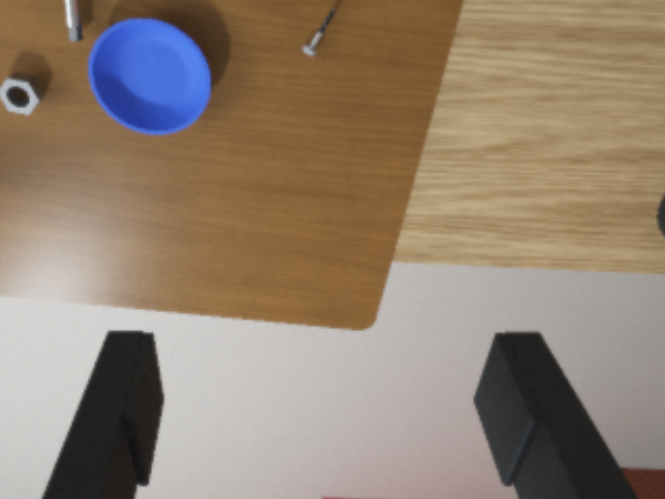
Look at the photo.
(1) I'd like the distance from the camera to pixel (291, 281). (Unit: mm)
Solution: 507 mm
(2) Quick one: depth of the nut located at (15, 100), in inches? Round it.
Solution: 15 in
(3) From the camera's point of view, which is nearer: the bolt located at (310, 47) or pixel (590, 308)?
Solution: The bolt located at (310, 47)
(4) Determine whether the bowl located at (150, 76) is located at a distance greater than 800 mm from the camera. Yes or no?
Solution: No
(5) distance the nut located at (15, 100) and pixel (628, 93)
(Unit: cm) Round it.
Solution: 45 cm
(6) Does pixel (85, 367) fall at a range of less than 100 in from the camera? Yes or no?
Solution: Yes
